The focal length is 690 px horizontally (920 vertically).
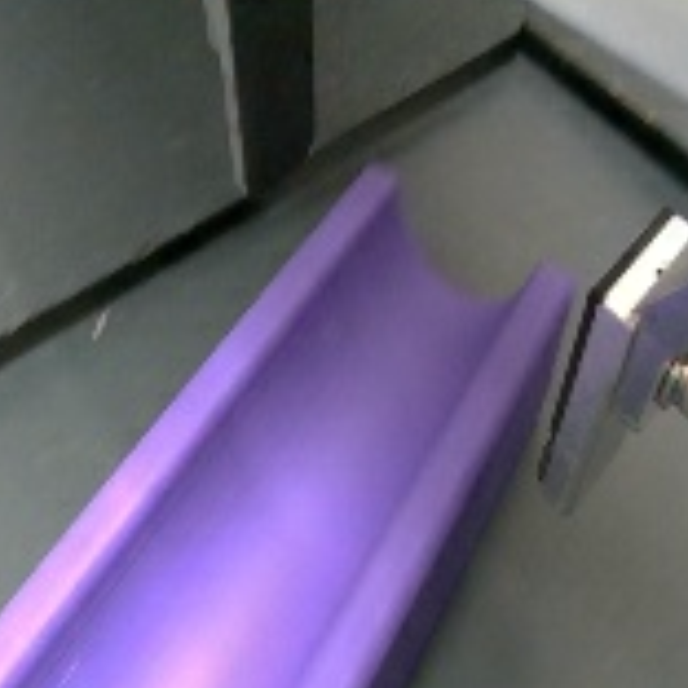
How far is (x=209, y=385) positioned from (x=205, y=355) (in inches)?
2.05

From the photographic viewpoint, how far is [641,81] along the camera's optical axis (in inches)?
9.66

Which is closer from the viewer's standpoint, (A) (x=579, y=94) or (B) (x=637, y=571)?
(B) (x=637, y=571)

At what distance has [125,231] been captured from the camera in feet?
0.657

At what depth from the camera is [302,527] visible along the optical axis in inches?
5.56

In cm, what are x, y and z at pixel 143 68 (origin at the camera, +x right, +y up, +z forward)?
(-5.7, 5.8, 20.2)

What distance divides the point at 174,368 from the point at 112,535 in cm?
6.9

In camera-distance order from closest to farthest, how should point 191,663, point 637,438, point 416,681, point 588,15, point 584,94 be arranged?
1. point 588,15
2. point 191,663
3. point 416,681
4. point 637,438
5. point 584,94

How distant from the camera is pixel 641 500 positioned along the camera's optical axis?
170mm

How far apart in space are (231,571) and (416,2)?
0.169 m

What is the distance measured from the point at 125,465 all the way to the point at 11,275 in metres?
0.077

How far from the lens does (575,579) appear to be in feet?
0.519

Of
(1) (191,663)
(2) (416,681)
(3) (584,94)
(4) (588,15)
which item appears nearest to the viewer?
(4) (588,15)

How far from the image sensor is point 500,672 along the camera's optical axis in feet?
0.481

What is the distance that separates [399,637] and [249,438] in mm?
47

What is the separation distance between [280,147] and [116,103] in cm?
5.7

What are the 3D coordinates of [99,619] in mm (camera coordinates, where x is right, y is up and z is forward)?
(-45, -38, 124)

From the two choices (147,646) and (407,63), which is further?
(407,63)

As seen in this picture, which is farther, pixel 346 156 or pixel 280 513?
pixel 346 156

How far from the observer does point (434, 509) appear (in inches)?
5.04

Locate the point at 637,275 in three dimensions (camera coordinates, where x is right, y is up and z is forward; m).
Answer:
(0.047, 0.008, 0.110)

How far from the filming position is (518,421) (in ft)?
0.501

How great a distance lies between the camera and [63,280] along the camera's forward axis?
19.3 centimetres
